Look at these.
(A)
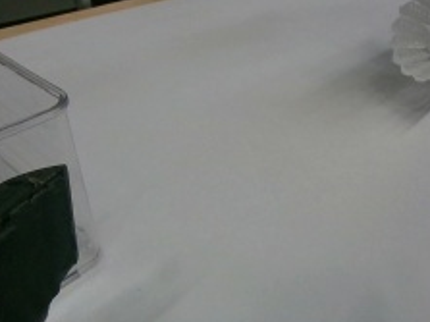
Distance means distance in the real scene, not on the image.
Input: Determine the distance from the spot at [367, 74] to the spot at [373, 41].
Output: 3.2 inches
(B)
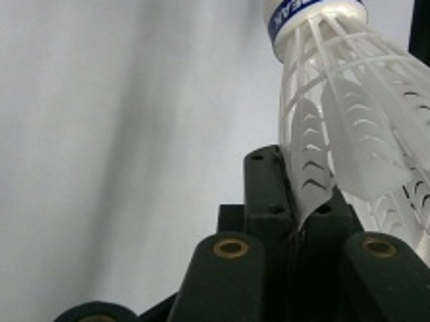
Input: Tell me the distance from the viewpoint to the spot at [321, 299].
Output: 3.2 inches
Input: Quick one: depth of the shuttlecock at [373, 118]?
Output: 3.2 inches
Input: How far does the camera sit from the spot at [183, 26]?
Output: 8.9 inches
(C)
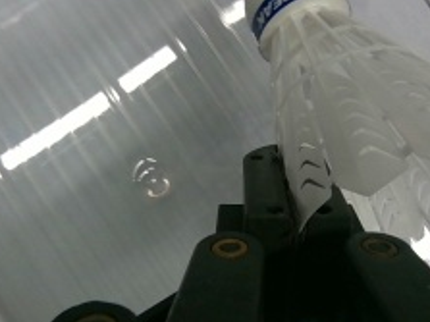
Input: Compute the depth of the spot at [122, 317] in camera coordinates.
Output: 2.4 inches
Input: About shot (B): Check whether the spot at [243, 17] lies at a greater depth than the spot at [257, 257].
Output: yes
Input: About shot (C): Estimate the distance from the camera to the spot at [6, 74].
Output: 6.4 inches
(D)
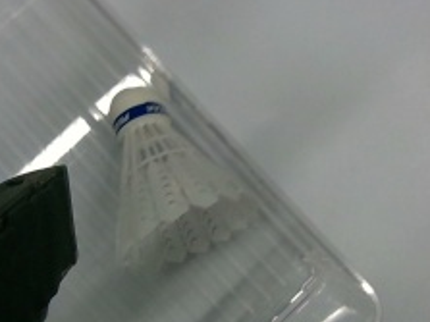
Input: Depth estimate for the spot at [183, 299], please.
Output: 8.2 inches
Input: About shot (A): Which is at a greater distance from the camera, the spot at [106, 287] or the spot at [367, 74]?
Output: the spot at [367, 74]
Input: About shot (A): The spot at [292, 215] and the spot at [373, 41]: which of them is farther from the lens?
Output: the spot at [373, 41]
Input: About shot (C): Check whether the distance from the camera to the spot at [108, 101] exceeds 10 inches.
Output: no
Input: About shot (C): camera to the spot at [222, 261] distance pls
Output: 2.8 inches
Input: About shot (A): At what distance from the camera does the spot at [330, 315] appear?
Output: 6.5 inches
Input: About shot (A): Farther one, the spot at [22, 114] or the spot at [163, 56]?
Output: the spot at [163, 56]
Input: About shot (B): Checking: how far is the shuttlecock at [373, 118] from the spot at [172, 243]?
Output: 6.1 inches
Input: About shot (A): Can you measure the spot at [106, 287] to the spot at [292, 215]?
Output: 3.8 inches
